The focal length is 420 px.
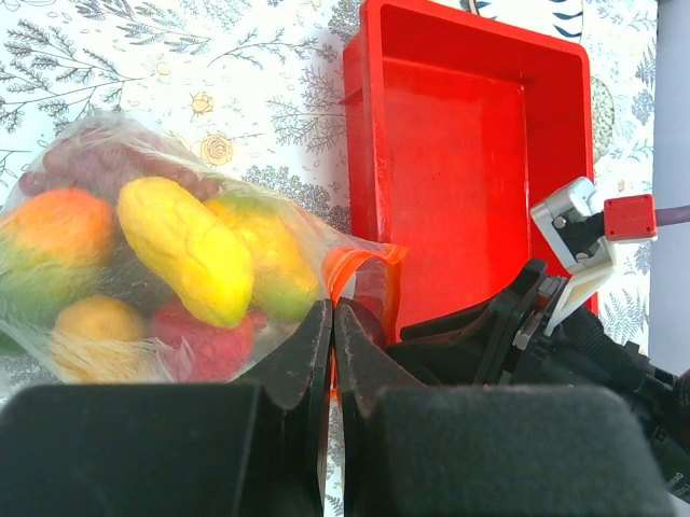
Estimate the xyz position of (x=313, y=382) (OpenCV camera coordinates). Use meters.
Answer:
(-0.004, 0.022, 0.079)

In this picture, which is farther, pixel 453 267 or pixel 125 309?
pixel 453 267

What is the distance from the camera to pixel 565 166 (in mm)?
485

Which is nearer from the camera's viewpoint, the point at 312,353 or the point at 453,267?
the point at 312,353

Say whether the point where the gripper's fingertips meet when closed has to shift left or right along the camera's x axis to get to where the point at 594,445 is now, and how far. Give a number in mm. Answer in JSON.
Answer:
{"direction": "right", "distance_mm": 20}

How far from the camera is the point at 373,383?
7.8 cm

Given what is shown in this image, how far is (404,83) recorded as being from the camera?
17.38 inches

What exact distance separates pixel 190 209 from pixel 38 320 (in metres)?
0.108

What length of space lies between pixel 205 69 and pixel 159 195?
17.2 cm

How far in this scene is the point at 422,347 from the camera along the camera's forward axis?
0.916 feet

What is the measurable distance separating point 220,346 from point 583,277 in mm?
200

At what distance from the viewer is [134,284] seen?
0.830 feet

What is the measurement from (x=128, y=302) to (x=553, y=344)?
24.4cm

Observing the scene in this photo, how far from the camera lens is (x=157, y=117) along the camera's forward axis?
33.5 centimetres

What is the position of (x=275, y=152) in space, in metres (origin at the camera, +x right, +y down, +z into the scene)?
(-0.055, -0.099, 0.381)

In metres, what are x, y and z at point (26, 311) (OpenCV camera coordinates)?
(-0.176, 0.028, 0.237)

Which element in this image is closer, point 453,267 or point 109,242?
point 109,242

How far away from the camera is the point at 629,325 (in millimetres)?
642

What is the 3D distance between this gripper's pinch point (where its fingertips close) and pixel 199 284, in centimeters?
10.9

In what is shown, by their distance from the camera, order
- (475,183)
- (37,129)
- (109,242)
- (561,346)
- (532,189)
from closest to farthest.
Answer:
1. (561,346)
2. (109,242)
3. (37,129)
4. (475,183)
5. (532,189)

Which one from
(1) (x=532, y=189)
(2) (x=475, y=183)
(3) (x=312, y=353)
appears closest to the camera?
(3) (x=312, y=353)

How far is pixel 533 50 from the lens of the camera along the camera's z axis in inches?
17.16

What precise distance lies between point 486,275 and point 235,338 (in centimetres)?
33.9

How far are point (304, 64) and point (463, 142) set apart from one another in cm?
20.0

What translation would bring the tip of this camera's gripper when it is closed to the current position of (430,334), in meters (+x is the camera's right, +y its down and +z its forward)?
(0.071, 0.035, 0.163)

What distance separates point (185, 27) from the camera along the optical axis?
0.344 m

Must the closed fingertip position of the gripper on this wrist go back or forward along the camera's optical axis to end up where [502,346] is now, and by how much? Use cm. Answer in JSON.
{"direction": "forward", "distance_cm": 8.0}
